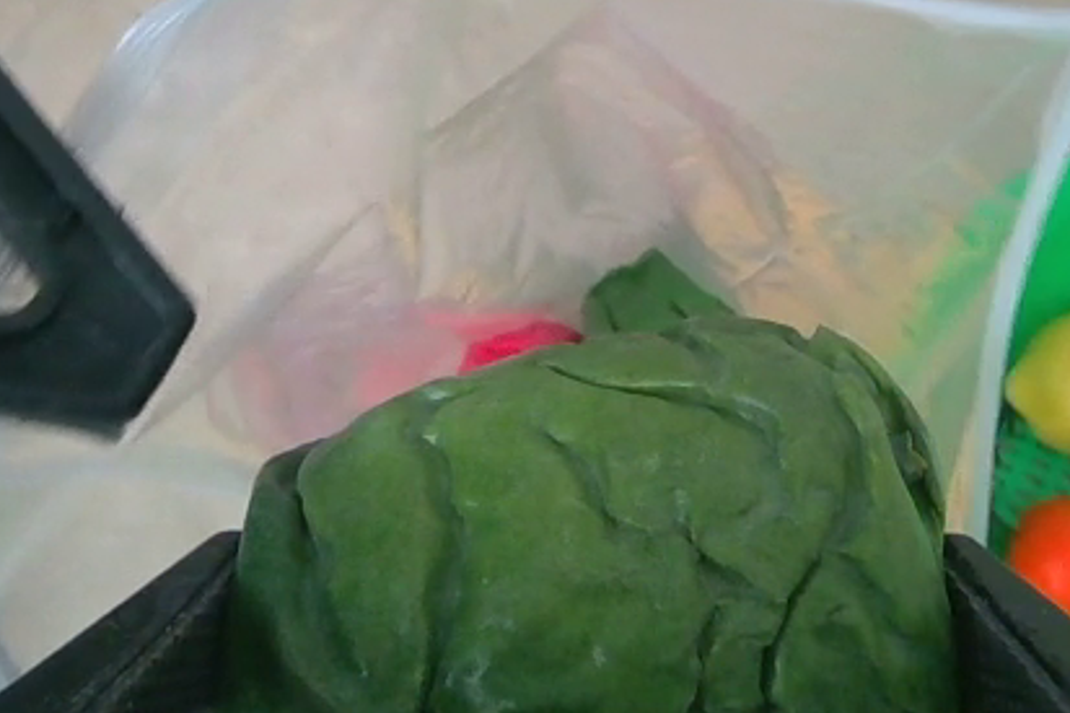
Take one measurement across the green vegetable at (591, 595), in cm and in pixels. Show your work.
Actual size ≈ 6.2 cm
Edge pixels: (234, 595), (944, 595)
Size in pixels = 944 − 234 = 710 px
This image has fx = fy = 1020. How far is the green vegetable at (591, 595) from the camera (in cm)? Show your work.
Distance from the camera = focal length × actual size ÷ size in pixels = 1020 × 6.2 ÷ 710 = 8.9 cm
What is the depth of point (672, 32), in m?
0.45
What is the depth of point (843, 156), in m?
0.42
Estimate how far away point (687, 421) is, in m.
0.09
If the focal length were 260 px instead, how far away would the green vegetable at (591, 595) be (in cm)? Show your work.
Distance from the camera = focal length × actual size ÷ size in pixels = 260 × 6.2 ÷ 710 = 2.3 cm
